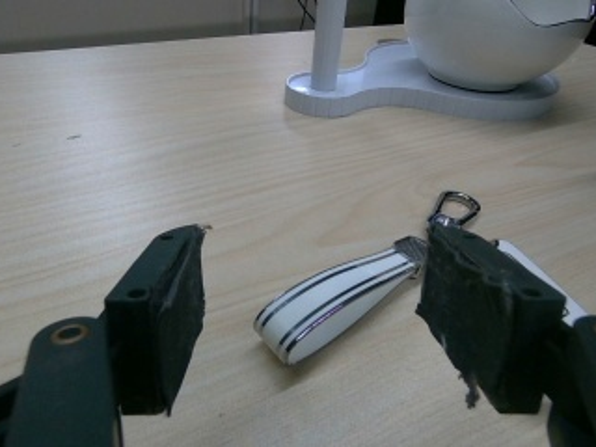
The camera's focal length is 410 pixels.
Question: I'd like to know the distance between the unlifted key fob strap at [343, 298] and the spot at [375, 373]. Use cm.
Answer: 2.8 cm or so.

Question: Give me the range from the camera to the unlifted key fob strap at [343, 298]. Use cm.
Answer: That's 14.8 cm.

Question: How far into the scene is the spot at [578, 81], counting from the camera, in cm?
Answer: About 40.6 cm from the camera.

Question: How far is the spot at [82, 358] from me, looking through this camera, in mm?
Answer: 59 mm, roughly.

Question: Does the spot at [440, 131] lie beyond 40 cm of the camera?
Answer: no

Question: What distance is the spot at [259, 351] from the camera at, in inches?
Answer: 5.8 in.

